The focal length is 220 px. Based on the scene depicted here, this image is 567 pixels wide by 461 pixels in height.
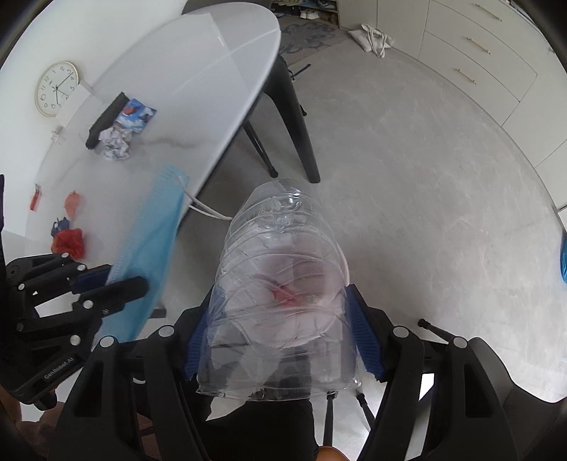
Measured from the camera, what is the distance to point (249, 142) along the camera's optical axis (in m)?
1.121

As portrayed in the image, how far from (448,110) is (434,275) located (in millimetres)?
1034

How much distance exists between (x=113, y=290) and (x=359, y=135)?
1.145 m

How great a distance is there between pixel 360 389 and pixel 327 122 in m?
1.327

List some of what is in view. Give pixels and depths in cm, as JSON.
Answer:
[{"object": "mask", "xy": [149, 248], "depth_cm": 14.8}, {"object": "black chair", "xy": [293, 117], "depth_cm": 54.5}]

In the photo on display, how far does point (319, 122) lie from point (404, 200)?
60.0 centimetres

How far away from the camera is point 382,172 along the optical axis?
3.019 ft

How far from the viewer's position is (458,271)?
74.0 cm

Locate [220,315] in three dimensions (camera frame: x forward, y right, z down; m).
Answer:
(0.091, -0.028, 0.037)

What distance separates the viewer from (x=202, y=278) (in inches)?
39.88

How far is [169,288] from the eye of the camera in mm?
1045

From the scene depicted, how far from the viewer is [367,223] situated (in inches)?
34.90

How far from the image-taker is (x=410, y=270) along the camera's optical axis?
800 mm

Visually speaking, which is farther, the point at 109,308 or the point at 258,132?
the point at 258,132

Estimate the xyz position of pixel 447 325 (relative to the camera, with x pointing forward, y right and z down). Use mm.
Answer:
(703, 735, 408)

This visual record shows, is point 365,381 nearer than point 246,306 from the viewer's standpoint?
No

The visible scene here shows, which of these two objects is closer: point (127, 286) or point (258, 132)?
point (127, 286)

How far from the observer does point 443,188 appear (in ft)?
2.734
